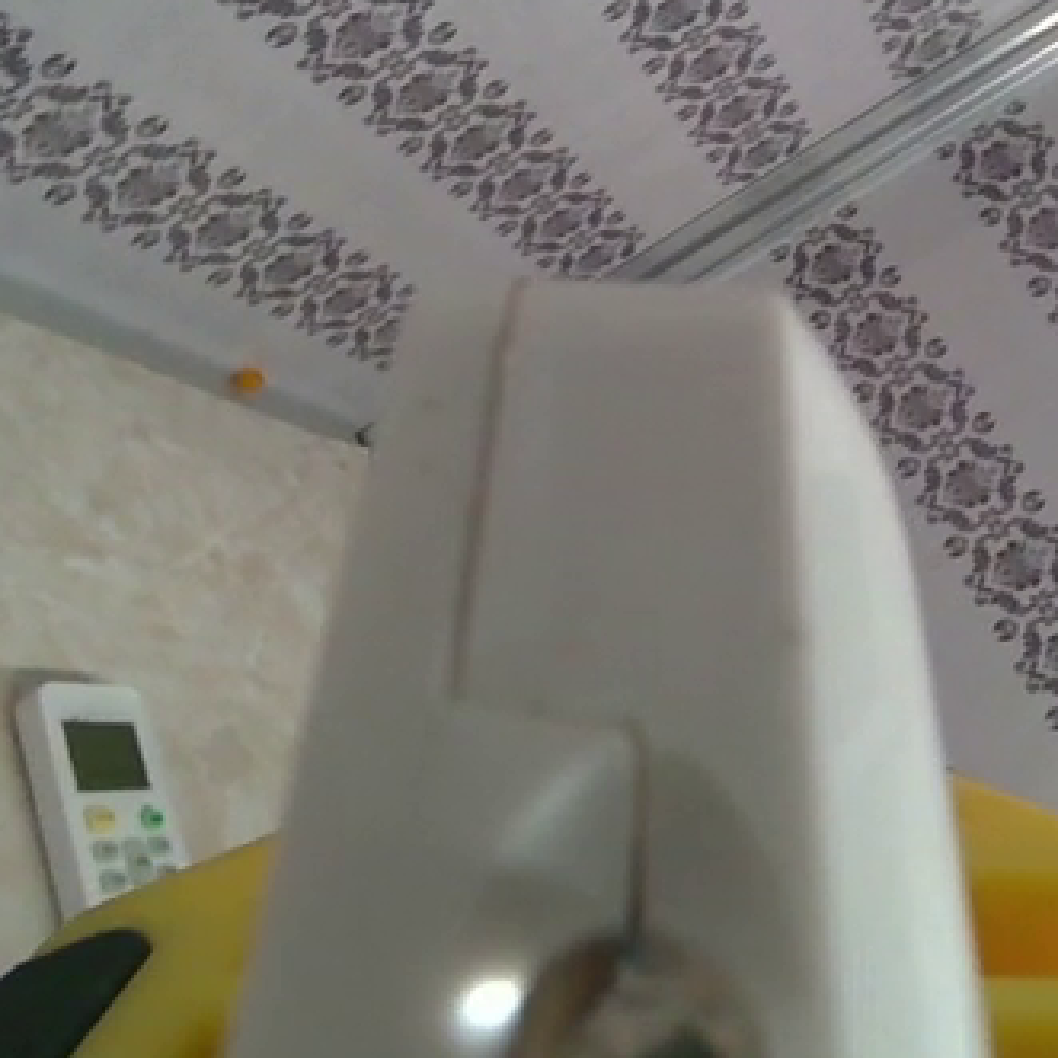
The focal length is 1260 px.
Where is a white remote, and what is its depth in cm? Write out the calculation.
Pixel: (87, 749)
Endpoints: (36, 804), (158, 776)
Apparent span = √((158 - 36)² + (804 - 776)²) = 125 px
Actual span ≈ 4.7 cm
Depth = focal length · actual span / apparent span = 1260 · 4.7 / 125 = 47.4 cm
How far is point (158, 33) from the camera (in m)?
0.547
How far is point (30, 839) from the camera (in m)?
0.426
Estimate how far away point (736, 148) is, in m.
0.844
